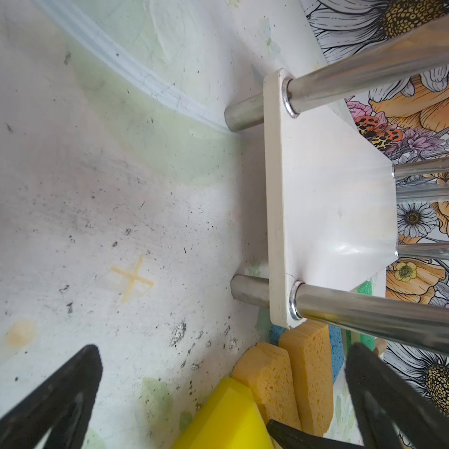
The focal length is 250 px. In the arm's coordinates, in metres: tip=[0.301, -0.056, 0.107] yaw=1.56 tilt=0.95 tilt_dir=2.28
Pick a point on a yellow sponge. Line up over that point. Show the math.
Yellow sponge: pixel (305, 342)
Where the gripper would land: (112, 313)
Offset right in the image ≈ 0.182 m
Offset up in the image ≈ -0.055 m
Image right, in the arm's axes = (cos(yaw), sin(yaw)) = (cos(1.56), sin(1.56)) = (0.011, 1.000)
Image up, in the arm's axes = (-sin(yaw), cos(yaw)) = (-1.000, 0.011)
Move = offset right · image right + offset up · image up = 0.182 · (0.011, 1.000) + (-0.055) · (-1.000, 0.011) = (0.057, 0.181) m
Goal = tip + move = (0.301, -0.056) + (0.057, 0.181) = (0.358, 0.125) m
Distance to move = √(0.057² + 0.181²) = 0.190 m
Lined up to begin with (within 0.02 m)? 0.190 ≥ 0.02, so no
